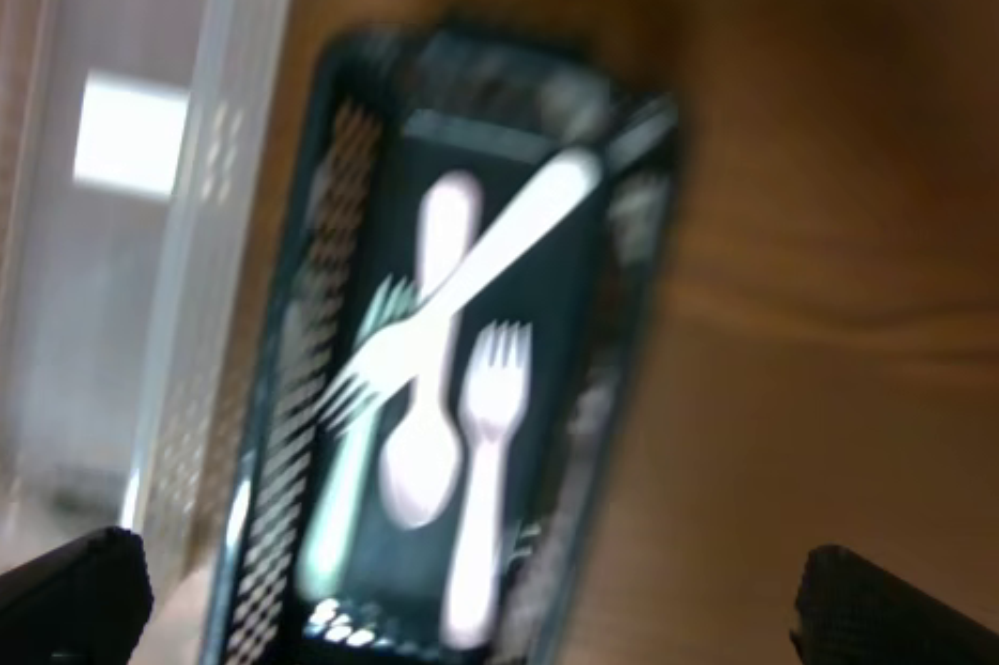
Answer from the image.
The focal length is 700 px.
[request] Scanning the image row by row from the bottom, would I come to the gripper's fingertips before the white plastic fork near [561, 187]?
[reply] Yes.
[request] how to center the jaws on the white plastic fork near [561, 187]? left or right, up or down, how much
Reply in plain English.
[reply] Before approaching the white plastic fork near [561, 187], the arm must first move 0.041 meters right and 0.004 meters up.
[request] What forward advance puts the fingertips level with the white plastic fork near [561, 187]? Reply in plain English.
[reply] Ignoring sideways offset, the white plastic fork near [561, 187] is ahead of the fingertips along the gripper's axis by 0.236 meters.
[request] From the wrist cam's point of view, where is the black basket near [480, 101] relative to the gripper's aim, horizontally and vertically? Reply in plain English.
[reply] Relative to where the gripper currently aims, the black basket near [480, 101] lies 0.004 meters right and 0.041 meters up.
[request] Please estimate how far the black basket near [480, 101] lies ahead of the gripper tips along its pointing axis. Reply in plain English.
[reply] For the fingertips to be even with the black basket near [480, 101], the arm must advance 0.229 meters.
